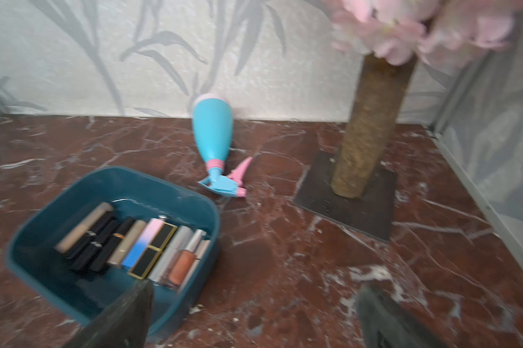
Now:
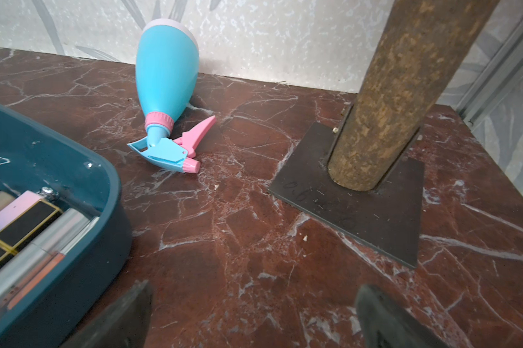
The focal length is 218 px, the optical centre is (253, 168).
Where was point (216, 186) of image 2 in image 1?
[258, 204]
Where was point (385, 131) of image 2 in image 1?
[360, 163]
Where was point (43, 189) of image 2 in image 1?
[160, 216]
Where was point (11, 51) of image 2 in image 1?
[90, 118]
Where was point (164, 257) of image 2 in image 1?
[237, 249]
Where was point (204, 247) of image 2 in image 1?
[259, 241]
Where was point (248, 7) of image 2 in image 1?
[262, 71]
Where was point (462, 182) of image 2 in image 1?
[424, 184]
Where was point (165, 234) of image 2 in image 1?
[234, 236]
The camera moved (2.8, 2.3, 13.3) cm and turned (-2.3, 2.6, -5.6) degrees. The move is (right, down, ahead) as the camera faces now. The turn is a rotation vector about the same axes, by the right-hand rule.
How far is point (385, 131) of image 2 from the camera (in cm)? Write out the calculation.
In image 1: (360, 163)
Lens distortion: small
Without the rotation = (360, 163) rotated by (2.3, -2.6, 5.6) degrees = (348, 164)
Parallax in x = 348 - 385 = -37 px
Pixels from centre = 348 - 253 = 95 px
Depth = (focal length · move right - pixels from centre · move ahead) / parallax = (218 · 2.8 - 95 · 13.3) / (-37) = (610.4 - 1263.5) / (-37) = -653.1 / (-37) = 17.7 cm
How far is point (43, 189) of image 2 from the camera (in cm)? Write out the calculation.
In image 1: (160, 216)
Lens distortion: small
Without the rotation = (160, 216) rotated by (2.3, -2.6, 5.6) degrees = (145, 198)
Parallax in x = 145 - 43 = 102 px
Pixels from centre = 145 - 253 = -108 px
Depth = (focal length · move right - pixels from centre · move ahead) / parallax = (218 · 2.8 - (-108) · 13.3) / 102 = (610.4 - (-1436.4)) / 102 = 2046.8 / 102 = 20.1 cm
